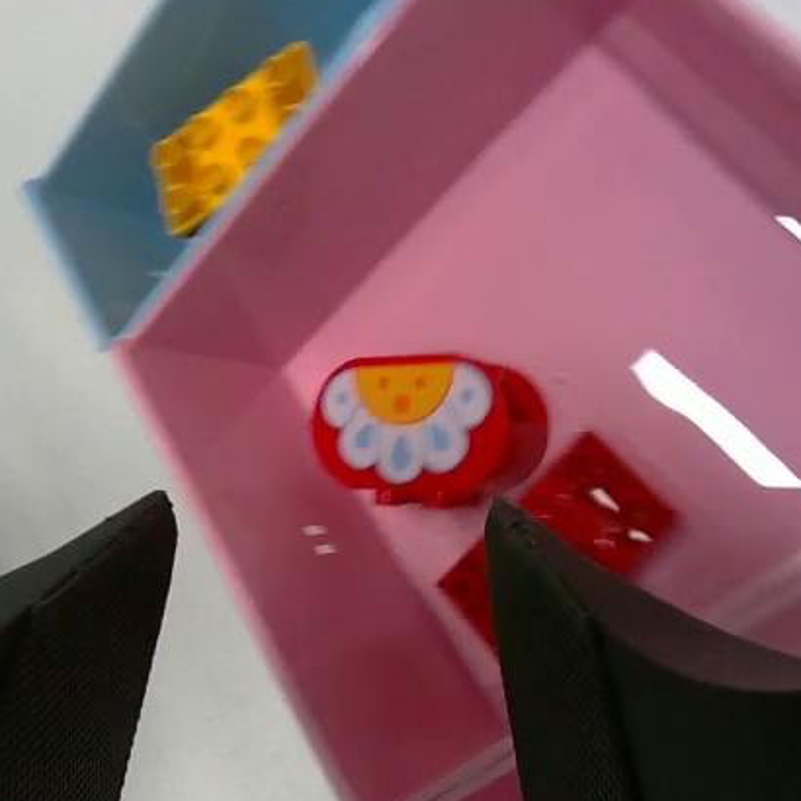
Using pixel coordinates with the origin at the top-left corner, does the red lego located at (590, 499) have a larger x value than the yellow lego located at (200, 163)?
=> yes
Quick one: tapping the red lego located at (590, 499) to move it nearer the yellow lego located at (200, 163). left or right side, as seen in the image?
=> right
If the camera had to dodge the light blue bin located at (235, 4), which way should it dodge, left or right?
=> right
